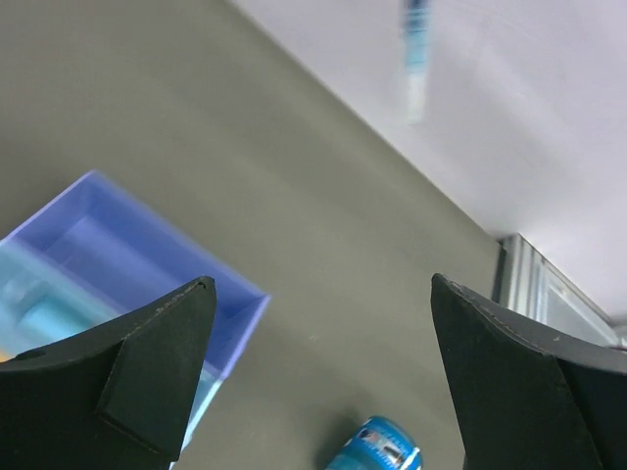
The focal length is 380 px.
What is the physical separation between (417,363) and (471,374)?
38.8 centimetres

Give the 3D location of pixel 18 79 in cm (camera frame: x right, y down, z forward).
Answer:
(-27.6, -14.3, 34.8)

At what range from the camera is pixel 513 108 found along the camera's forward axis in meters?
0.56

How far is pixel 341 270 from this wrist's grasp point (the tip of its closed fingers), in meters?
0.31

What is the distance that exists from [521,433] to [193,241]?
0.34 meters

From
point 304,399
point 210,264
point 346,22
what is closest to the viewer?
point 210,264

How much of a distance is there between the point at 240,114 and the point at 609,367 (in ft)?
1.53

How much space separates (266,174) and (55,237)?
22.7 cm

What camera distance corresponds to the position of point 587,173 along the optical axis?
581 millimetres

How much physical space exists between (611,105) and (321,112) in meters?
0.39

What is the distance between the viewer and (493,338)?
9.3 cm

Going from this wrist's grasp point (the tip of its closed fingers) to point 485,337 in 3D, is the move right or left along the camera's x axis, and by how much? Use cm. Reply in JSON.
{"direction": "right", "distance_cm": 4.2}

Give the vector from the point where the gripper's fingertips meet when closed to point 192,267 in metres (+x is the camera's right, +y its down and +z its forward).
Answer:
(-0.108, 0.008, 0.174)

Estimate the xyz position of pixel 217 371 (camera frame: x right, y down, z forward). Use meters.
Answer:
(-0.073, 0.098, 0.273)

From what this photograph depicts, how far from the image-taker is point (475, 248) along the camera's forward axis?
628mm

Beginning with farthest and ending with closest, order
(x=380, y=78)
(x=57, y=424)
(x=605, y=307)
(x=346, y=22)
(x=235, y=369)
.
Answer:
(x=605, y=307)
(x=380, y=78)
(x=346, y=22)
(x=235, y=369)
(x=57, y=424)

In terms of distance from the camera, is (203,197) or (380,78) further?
(380,78)

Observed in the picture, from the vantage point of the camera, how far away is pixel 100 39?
0.41 m

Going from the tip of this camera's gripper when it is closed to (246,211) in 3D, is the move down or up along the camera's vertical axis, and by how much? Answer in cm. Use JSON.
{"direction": "up", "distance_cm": 4.6}

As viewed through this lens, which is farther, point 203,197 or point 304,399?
point 203,197

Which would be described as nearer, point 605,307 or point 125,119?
point 125,119

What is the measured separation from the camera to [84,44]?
1.301ft

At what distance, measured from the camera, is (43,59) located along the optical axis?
368 millimetres

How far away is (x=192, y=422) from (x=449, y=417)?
1.101 ft

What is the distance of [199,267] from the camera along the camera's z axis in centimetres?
31.9

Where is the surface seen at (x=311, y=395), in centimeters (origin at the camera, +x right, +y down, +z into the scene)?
(-0.7, 15.9, 38.0)

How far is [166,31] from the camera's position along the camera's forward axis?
46.0 centimetres
